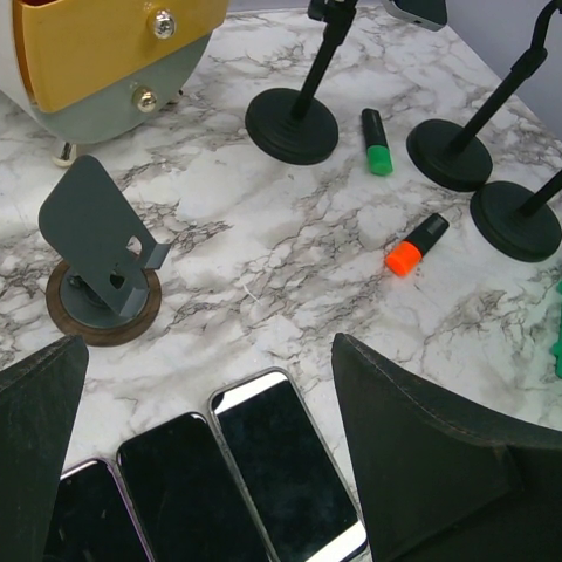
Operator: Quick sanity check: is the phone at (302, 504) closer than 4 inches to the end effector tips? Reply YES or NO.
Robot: NO
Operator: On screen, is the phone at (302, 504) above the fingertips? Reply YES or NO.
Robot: NO.
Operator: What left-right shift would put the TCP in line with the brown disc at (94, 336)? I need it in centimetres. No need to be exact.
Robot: Something like 10 centimetres to the left.
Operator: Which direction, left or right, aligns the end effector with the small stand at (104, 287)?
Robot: Going by the photo, left.
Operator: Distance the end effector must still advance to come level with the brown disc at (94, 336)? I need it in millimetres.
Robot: 122 millimetres along the approach axis.
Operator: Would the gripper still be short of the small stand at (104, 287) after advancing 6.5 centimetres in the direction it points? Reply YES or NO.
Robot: YES
